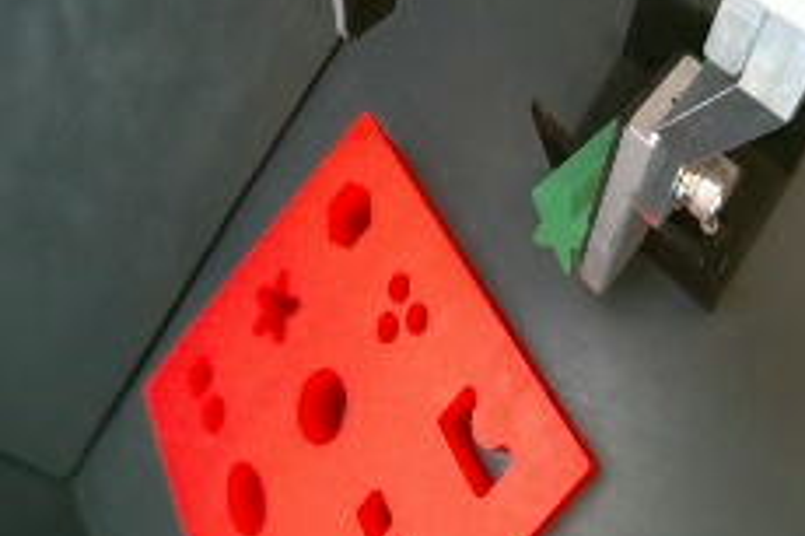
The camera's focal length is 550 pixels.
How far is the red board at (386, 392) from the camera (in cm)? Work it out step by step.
Physical size ≈ 23.6 cm
Edges: (183, 523), (498, 321)
Size in pixels = √((498 − 183)² + (523 − 321)²) = 374 px
Distance = focal length × physical size ÷ size in pixels = 550 × 23.6 ÷ 374 = 34.7 cm
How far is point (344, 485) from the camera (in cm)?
32.9
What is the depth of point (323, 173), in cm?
38.9
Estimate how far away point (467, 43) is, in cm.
42.9
